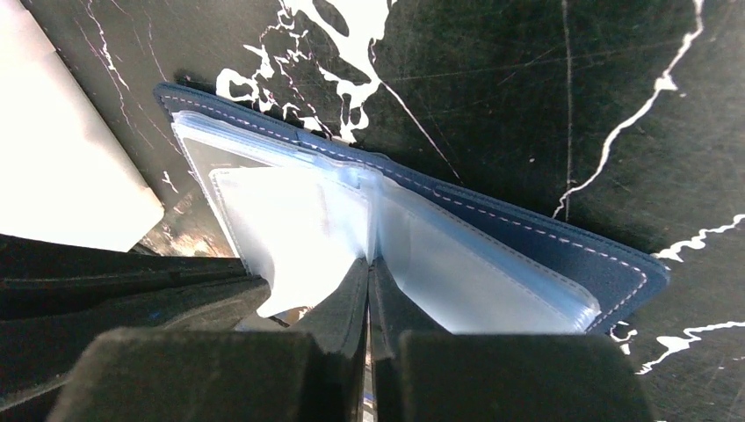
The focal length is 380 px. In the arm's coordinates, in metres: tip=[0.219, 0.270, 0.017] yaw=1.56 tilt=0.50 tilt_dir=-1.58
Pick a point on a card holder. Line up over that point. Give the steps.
Card holder: pixel (617, 272)
Where the gripper would land: (373, 256)
Offset right in the image ≈ 0.069 m
Offset up in the image ≈ 0.047 m (measured in the arm's xy plane; from this camera angle, the point appears below the landing spot)
Image right, in the arm's axes = (cos(yaw), sin(yaw)) = (cos(1.56), sin(1.56)) = (0.011, 1.000)
Image up, in the arm's axes = (-sin(yaw), cos(yaw)) = (-1.000, 0.011)
Move = offset right × image right + offset up × image up = 0.069 × (0.011, 1.000) + 0.047 × (-1.000, 0.011) = (-0.046, 0.070) m
New position = tip + move = (0.219, 0.270) + (-0.046, 0.070) = (0.173, 0.340) m
Length of the move = √((-0.046)² + 0.070²) = 0.084 m
Lined up to begin with (within 0.02 m)? 0.084 ≥ 0.02, so no
